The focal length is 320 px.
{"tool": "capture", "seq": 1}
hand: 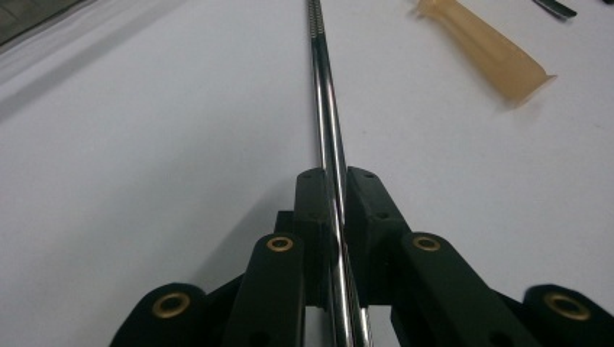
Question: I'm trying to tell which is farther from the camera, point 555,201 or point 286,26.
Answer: point 286,26

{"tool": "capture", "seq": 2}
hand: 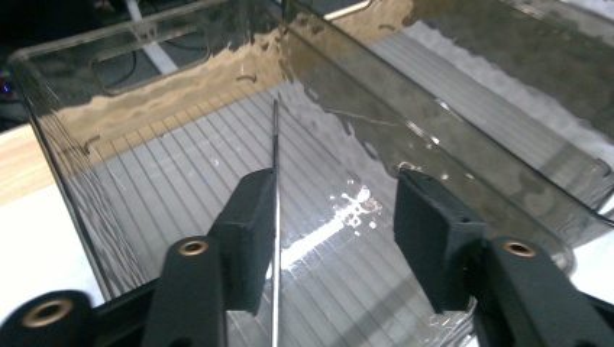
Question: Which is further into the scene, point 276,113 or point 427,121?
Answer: point 276,113

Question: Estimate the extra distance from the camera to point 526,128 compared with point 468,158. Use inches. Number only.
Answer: 4

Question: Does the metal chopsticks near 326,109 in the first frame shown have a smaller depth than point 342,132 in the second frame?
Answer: Yes

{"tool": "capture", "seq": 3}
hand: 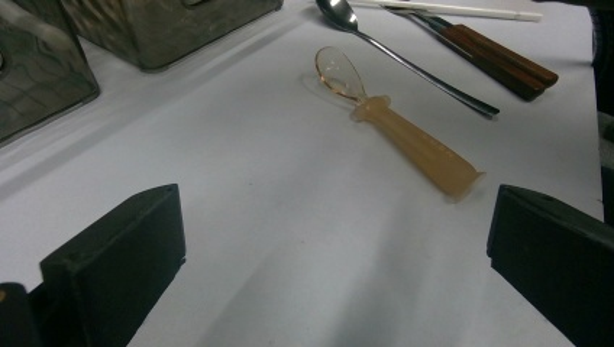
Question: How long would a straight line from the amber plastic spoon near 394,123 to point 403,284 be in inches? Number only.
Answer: 4

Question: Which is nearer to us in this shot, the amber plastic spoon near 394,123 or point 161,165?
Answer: point 161,165

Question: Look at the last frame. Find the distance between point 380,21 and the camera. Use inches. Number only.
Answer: 11

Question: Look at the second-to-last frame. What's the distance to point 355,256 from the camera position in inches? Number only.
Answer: 8

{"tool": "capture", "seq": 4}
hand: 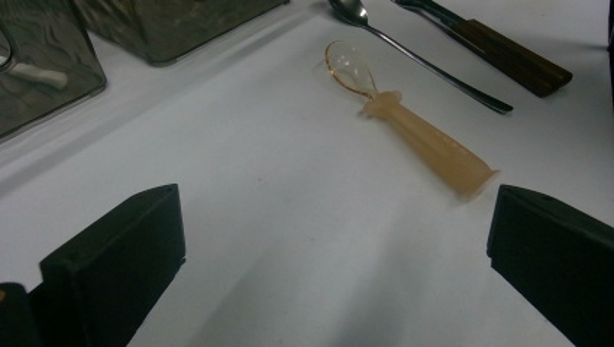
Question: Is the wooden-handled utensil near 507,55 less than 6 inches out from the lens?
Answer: No

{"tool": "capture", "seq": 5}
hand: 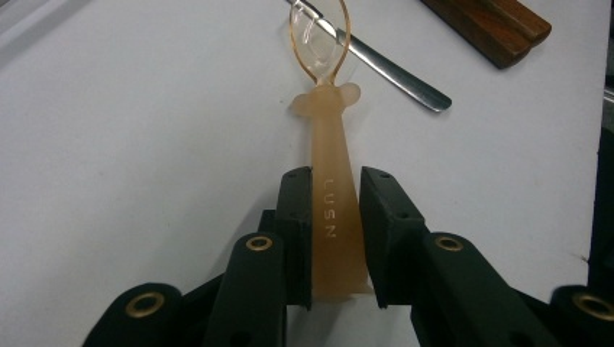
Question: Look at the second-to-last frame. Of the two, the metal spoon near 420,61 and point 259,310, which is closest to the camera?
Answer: point 259,310

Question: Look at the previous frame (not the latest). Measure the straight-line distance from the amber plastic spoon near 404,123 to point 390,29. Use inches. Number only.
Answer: 5

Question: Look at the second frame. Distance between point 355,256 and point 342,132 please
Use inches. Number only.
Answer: 3

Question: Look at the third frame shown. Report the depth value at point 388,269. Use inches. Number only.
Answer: 5

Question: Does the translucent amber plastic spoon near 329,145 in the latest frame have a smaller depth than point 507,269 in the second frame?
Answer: No

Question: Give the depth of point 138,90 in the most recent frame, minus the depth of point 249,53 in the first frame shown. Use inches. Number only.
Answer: -1

